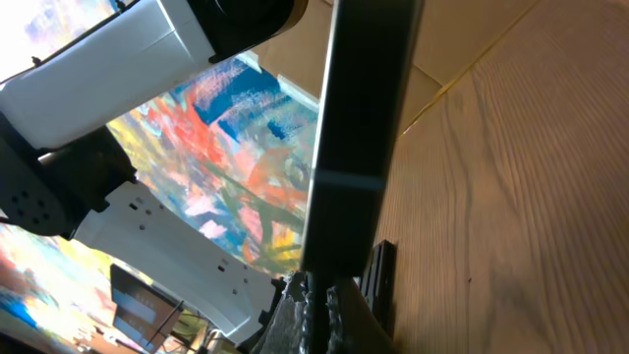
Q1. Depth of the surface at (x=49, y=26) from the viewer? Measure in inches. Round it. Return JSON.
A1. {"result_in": 34}

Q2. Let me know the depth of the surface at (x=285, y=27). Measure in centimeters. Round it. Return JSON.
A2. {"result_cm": 20}

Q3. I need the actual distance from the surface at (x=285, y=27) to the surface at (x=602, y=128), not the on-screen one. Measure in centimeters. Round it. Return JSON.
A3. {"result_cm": 31}

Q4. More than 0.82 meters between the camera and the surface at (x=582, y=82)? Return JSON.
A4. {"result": false}

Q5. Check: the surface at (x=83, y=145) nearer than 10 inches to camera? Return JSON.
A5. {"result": false}

